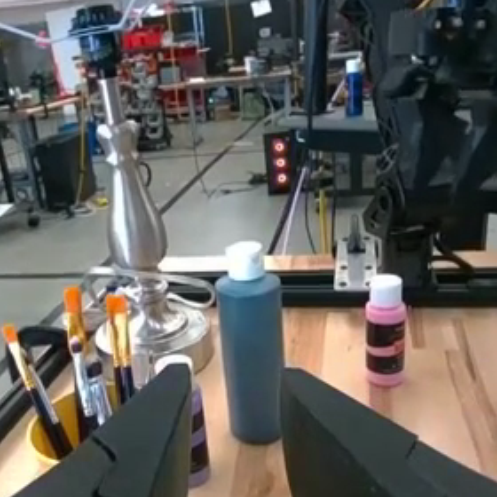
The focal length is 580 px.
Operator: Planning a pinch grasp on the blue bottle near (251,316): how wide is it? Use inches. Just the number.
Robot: 2
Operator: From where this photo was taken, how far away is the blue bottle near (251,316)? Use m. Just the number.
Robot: 0.42
